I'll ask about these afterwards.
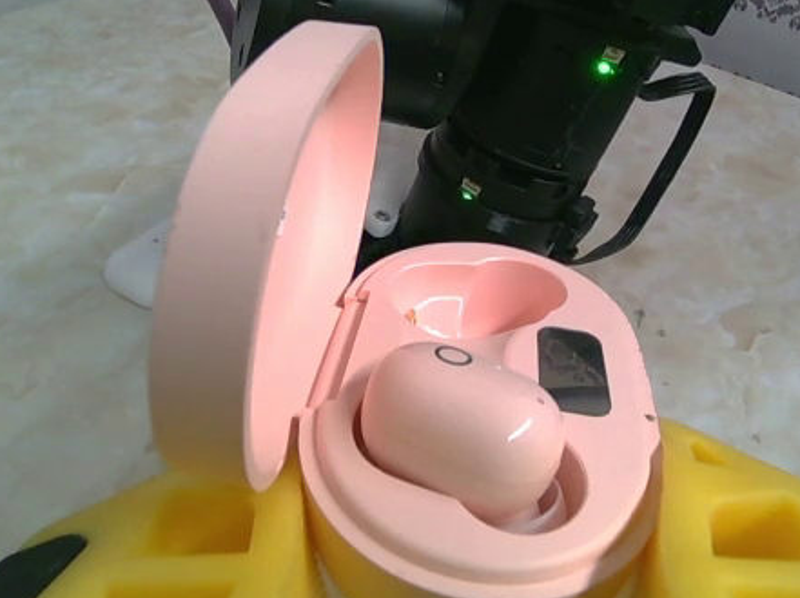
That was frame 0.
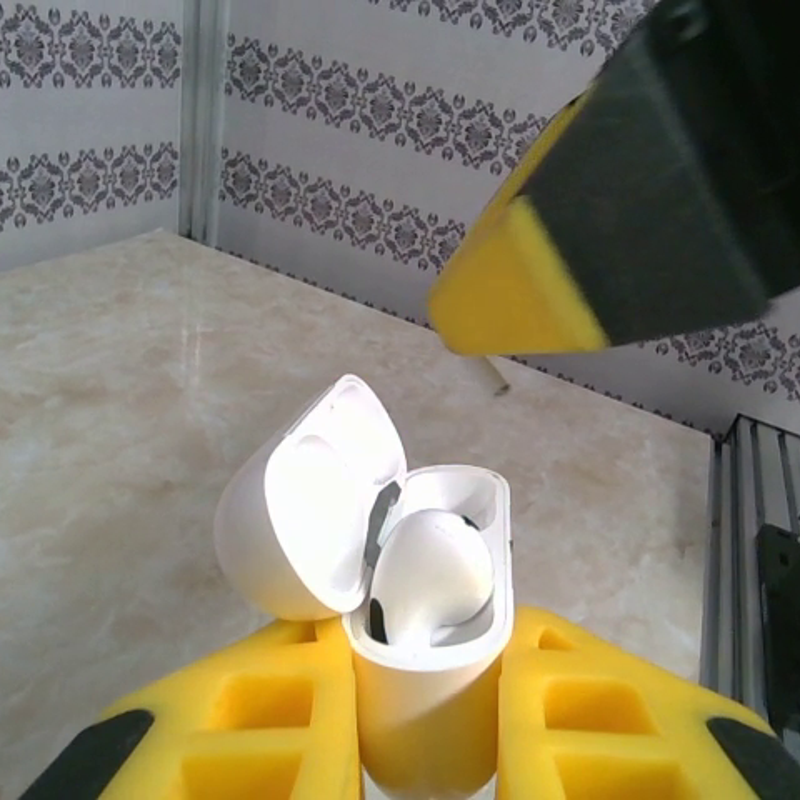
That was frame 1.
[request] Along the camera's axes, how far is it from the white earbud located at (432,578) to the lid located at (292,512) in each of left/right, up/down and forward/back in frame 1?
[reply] 16 millimeters to the left, 8 millimeters up, 2 millimeters back
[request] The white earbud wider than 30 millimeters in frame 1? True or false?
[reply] false
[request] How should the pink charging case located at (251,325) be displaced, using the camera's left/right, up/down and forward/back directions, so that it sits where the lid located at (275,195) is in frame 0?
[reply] 1 millimeter to the right, 10 millimeters up, 2 millimeters forward
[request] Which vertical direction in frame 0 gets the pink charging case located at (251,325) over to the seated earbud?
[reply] down
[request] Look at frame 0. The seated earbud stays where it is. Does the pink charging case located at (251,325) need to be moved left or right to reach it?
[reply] right
